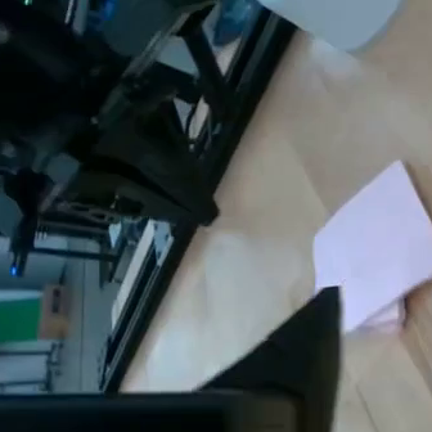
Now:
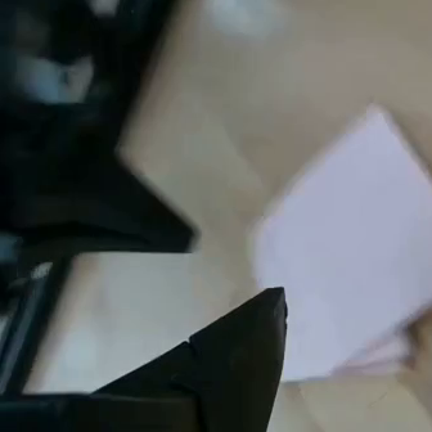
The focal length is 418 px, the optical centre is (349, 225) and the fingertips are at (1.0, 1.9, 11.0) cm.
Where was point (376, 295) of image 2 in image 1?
[385, 279]
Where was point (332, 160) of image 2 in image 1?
[367, 192]
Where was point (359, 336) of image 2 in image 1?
[372, 305]
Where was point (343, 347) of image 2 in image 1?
[363, 312]
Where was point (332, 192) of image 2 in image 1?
[365, 213]
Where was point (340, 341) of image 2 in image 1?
[362, 309]
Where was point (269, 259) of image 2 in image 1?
[322, 255]
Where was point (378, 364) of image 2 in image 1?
[384, 324]
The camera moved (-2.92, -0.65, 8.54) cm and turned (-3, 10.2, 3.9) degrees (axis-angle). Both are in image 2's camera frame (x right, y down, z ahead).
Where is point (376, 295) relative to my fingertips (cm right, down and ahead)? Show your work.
Same point in image 1: (385, 279)
Lens distortion: small
With the camera's turn undone = (385, 279) rotated by (3, -10.2, -3.9) degrees = (313, 257)
Parallax in x = 313 − 376 = -63 px
Pixels from centre = 313 − 349 = -36 px
Depth = (focal length × move right − pixels from centre × move ahead) / parallax = (418 × (-2.92) − (-36) × 8.54) / (-63) = (-1220.56 − (-307.44)) / (-63) = -913.12 / (-63) = 14.5 cm
Right of the camera = (x − centre x) × depth / focal length = (376 − 349) × 14.5 / 418 = 0.9 cm
Down from the camera = (y − centre y) × depth / focal length = (295 − 225) × 14.5 / 418 = 2.4 cm
Offset = (right, down, depth) − fingertips = (0.9, 2.4, 14.5) − (1.0, 1.9, 11.0) = (-0.1, 0.5, 3.5) cm
Between the fingers? no
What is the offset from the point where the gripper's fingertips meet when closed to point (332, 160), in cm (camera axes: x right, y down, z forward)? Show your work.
Same point in image 1: (367, 192)
Lens distortion: small
With the camera's turn undone = (367, 192) rotated by (3, -10.2, -3.9) degrees = (289, 171)
Parallax in x = 289 − 332 = -43 px
Pixels from centre = 289 − 349 = -60 px
Depth = (focal length × move right − pixels from centre × move ahead) / parallax = (418 × (-2.92) − (-60) × 8.54) / (-43) = (-1220.56 − (-512.4)) / (-43) = -708.16 / (-43) = 16.5 cm
Right of the camera = (x − centre x) × depth / focal length = (332 − 349) × 16.5 / 418 = -0.7 cm
Down from the camera = (y − centre y) × depth / focal length = (160 − 225) × 16.5 / 418 = -2.6 cm
Offset = (right, down, depth) − fingertips = (-0.7, -2.6, 16.5) − (1.0, 1.9, 11.0) = (-1.7, -4.5, 5.5) cm
Between the fingers? no
